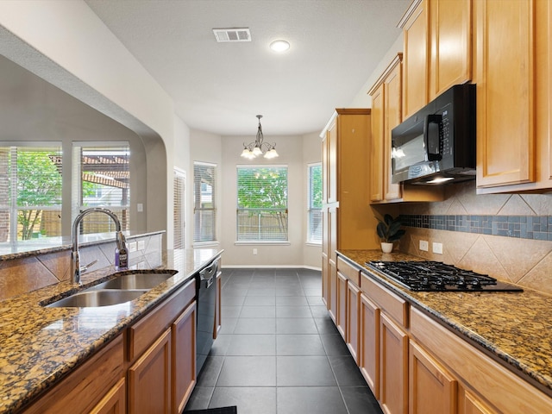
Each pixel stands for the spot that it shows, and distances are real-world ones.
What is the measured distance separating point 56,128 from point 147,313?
443 cm

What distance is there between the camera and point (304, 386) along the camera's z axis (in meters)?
2.11

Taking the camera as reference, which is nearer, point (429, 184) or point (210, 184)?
point (429, 184)

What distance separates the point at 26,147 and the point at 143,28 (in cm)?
325

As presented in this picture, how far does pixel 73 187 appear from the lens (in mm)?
4301

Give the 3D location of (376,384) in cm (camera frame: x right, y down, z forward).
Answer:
(62, 109, 175)

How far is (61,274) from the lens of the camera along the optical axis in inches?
62.9

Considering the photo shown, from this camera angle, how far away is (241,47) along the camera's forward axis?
2848 millimetres

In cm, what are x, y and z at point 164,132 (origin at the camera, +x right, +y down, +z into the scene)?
(-154, -103, 394)

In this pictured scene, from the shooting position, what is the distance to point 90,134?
4.31 meters

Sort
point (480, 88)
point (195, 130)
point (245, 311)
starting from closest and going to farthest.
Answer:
1. point (480, 88)
2. point (245, 311)
3. point (195, 130)

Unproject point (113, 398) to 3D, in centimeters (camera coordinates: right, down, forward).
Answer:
(-56, 66, 98)

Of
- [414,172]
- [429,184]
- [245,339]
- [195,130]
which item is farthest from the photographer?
[195,130]

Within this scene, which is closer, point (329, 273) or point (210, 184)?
point (329, 273)

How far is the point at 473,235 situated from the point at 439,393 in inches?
42.6

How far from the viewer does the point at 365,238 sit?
9.29 feet

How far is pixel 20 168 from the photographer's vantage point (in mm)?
4348

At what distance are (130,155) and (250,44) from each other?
8.51 ft

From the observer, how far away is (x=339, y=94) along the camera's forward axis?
4.00m

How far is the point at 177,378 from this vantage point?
5.22 ft

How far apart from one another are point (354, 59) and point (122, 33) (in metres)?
2.30

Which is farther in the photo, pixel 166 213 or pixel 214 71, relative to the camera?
pixel 166 213

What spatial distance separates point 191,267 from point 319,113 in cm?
363
